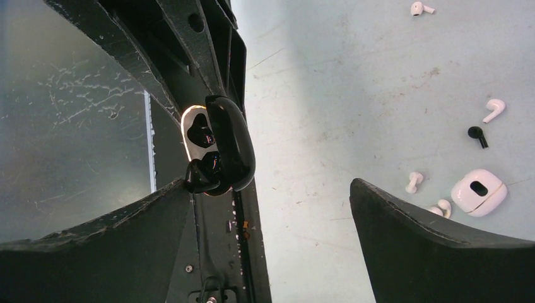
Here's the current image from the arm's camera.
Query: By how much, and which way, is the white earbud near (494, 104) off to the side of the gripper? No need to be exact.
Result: right: 279 mm
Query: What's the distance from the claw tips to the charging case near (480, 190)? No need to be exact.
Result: 294 mm
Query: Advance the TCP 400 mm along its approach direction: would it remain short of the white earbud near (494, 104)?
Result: nope
